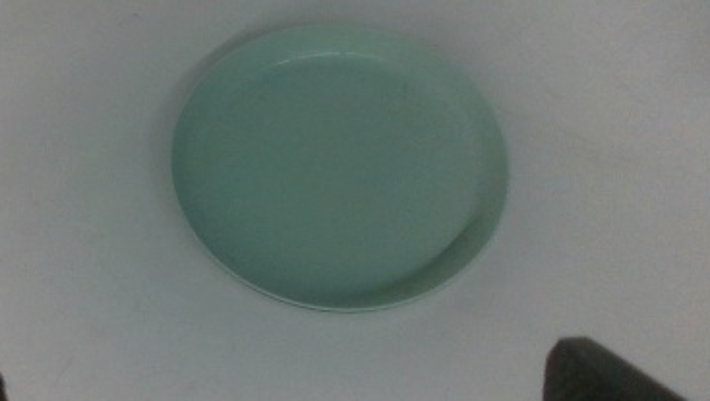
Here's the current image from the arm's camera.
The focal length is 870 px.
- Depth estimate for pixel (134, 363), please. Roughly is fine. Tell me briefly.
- The depth of pixel (134, 363) is 17 inches.
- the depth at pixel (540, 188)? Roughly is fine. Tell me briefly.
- Pixel (540, 188) appears at a camera distance of 20 inches.
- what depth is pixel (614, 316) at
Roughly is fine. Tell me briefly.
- Pixel (614, 316) sits 18 inches from the camera.
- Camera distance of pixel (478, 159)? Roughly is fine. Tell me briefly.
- Seen from the camera, pixel (478, 159) lies at a depth of 20 inches.
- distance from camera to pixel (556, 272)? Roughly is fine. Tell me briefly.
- In camera coordinates, pixel (556, 272) has a depth of 19 inches.
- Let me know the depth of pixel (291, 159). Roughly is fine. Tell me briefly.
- The z-distance from the camera to pixel (291, 159) is 20 inches.
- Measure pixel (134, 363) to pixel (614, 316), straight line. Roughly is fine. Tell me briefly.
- Measured in 3D, the distance from pixel (134, 363) to pixel (614, 316) is 10 inches.
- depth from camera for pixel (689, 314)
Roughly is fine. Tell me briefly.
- Pixel (689, 314) sits 18 inches from the camera.
